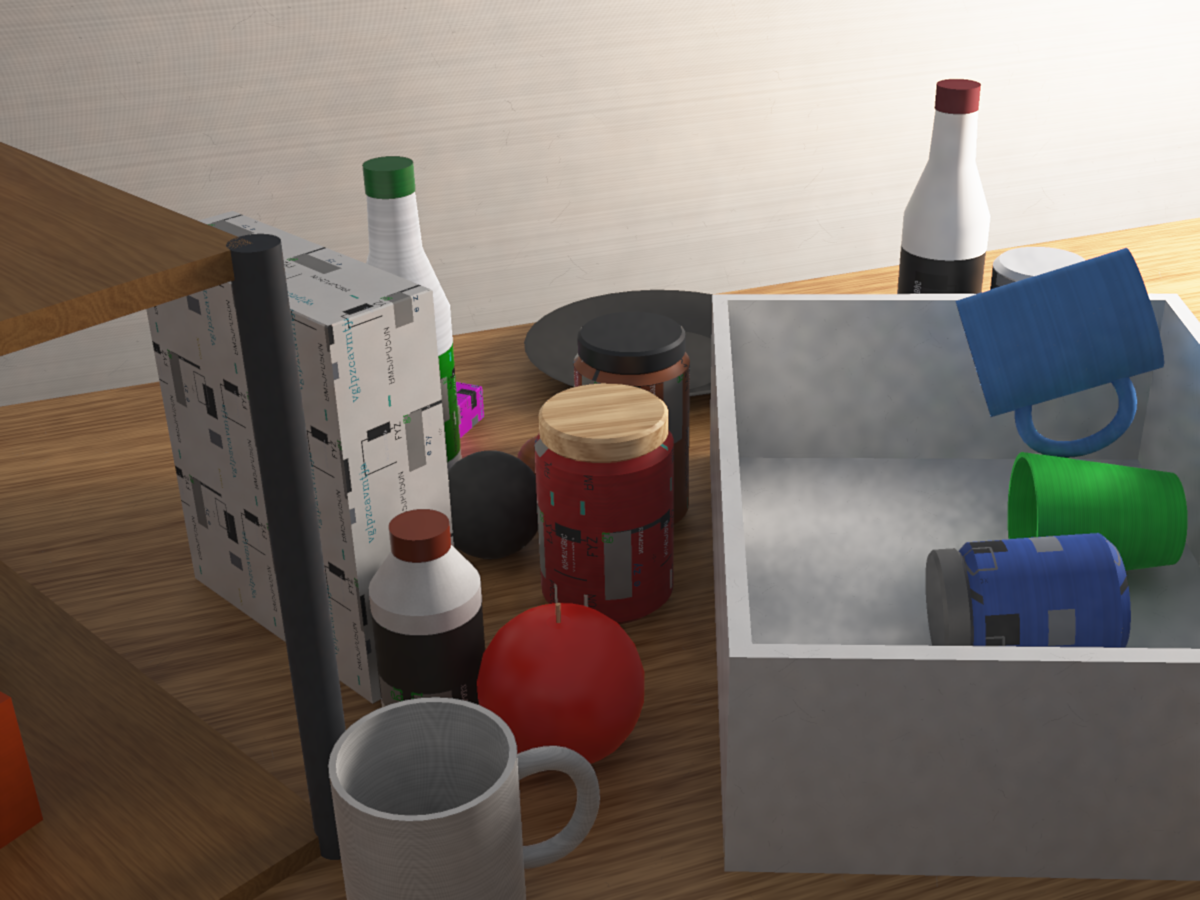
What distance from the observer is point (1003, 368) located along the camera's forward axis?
83.3cm

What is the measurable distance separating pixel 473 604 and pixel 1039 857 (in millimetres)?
290

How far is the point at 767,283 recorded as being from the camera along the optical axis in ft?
4.757

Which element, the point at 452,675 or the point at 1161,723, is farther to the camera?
the point at 452,675

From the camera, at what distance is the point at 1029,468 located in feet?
2.856

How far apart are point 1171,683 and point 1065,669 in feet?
0.146

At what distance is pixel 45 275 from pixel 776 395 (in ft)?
1.841

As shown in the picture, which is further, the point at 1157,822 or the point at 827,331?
the point at 827,331

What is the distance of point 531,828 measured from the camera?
27.20 inches

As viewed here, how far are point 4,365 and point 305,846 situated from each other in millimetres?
720

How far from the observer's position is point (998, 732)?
2.029 feet

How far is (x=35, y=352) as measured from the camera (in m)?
1.236

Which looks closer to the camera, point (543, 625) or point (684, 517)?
point (543, 625)

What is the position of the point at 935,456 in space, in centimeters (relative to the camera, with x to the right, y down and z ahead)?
(23.0, 0.4, 99.7)

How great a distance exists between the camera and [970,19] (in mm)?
1396

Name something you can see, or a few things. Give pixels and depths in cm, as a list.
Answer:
- cup (1100, 506): 81.7 cm
- jar (606, 500): 79.0 cm

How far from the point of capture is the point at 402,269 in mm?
870

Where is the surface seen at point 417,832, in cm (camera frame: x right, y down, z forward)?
(-7.1, 15.0, 57.0)
